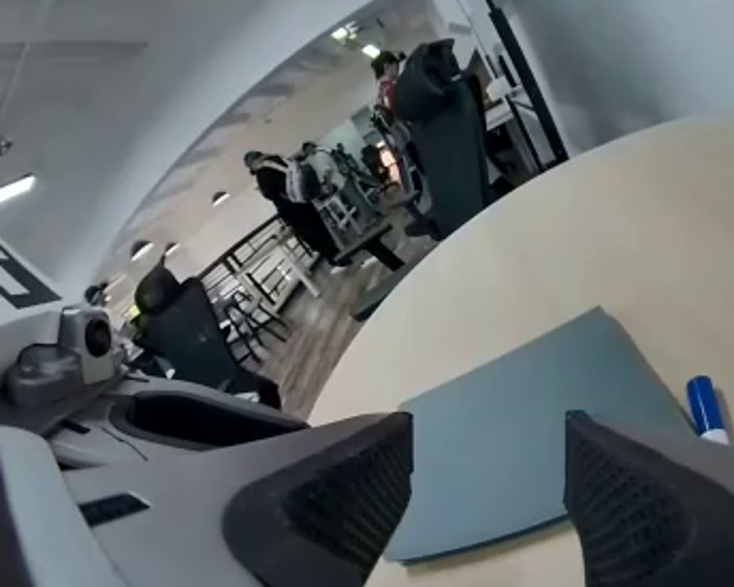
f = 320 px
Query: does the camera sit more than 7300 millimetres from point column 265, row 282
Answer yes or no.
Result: No.
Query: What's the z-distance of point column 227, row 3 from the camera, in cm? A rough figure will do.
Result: 292
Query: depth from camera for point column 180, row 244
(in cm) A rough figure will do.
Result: 619
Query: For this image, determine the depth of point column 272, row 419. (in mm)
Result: 175
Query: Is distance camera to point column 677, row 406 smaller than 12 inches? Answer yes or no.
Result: Yes.
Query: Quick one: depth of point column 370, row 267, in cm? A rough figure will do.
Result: 406
